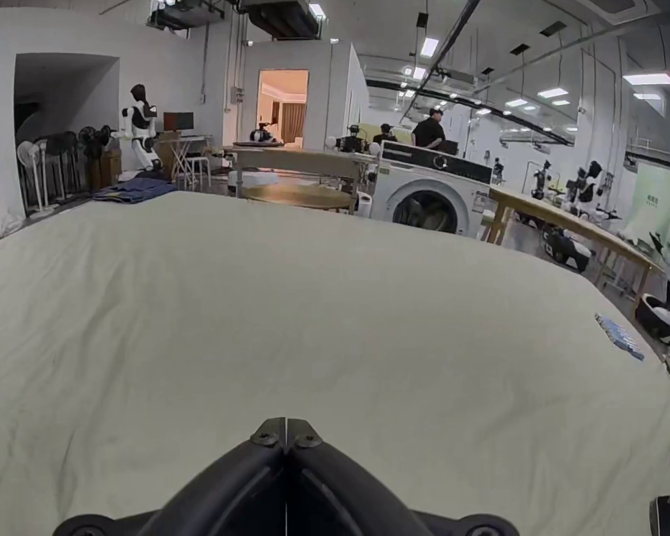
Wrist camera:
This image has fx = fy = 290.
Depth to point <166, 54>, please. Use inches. 151.7
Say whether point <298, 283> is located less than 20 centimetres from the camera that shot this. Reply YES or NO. NO
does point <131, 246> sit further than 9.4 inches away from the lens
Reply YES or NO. YES
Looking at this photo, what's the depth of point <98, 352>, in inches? 9.5
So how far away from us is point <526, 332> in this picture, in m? 0.447
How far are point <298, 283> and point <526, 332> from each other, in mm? 423
